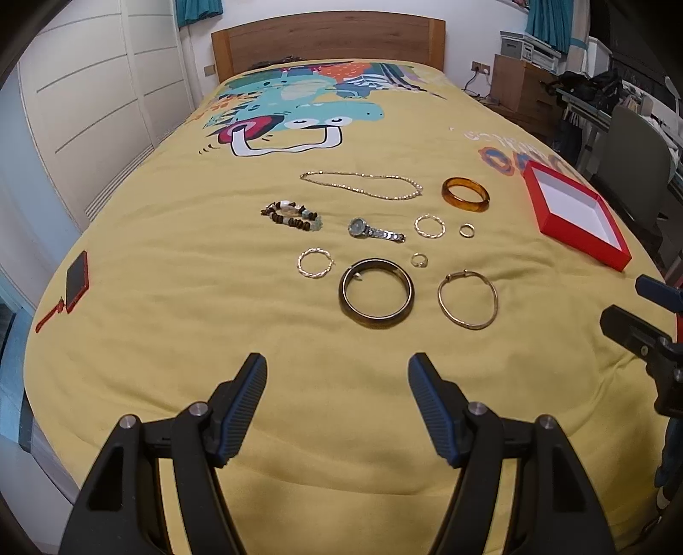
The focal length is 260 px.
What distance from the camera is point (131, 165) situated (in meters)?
0.876

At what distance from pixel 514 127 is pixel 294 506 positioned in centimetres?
108.9

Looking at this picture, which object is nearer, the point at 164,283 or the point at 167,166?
the point at 164,283

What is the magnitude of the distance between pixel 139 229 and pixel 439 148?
0.582 metres

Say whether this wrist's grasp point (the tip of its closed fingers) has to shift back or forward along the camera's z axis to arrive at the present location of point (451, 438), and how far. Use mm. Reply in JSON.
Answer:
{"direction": "back", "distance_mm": 66}

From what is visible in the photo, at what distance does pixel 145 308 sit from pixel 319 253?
228mm

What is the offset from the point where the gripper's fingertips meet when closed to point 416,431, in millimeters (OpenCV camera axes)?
(61, 77, 44)

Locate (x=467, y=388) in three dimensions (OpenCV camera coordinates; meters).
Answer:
(0.108, 0.084, 0.188)

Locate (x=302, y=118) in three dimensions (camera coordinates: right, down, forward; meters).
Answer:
(-0.093, -0.442, 0.576)

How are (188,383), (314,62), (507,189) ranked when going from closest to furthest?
(188,383)
(507,189)
(314,62)

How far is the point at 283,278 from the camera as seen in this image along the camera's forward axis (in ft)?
0.903

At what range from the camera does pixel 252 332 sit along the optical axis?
9.42 inches

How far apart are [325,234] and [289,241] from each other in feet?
0.145

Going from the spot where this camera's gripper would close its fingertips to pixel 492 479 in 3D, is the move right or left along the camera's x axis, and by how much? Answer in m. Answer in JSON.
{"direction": "right", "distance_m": 0.040}

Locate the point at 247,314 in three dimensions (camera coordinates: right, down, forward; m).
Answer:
(-0.090, 0.027, 0.250)

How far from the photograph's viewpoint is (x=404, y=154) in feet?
1.364

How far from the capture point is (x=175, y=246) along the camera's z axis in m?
0.317

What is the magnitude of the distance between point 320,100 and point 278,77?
63.3 cm

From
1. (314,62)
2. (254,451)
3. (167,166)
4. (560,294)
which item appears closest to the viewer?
(254,451)

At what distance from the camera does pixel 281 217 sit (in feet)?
1.052

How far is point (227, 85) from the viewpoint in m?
1.056

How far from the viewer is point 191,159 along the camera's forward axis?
0.512 m

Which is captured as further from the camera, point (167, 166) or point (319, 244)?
point (167, 166)

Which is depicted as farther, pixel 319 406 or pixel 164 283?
pixel 164 283

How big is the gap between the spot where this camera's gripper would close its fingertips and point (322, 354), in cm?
9.8

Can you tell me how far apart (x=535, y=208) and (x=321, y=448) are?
0.444 m

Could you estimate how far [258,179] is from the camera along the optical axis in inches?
15.51
